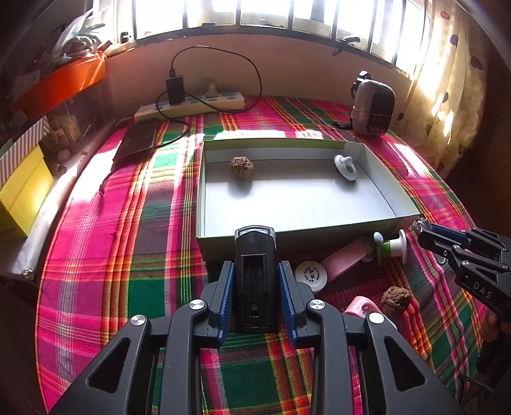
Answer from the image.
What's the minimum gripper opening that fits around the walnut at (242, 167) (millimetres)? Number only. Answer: 27
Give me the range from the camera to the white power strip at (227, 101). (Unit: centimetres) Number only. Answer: 37.9
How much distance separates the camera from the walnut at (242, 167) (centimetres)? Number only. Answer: 22.0
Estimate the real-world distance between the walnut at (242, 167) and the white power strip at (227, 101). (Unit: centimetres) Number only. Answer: 25.9
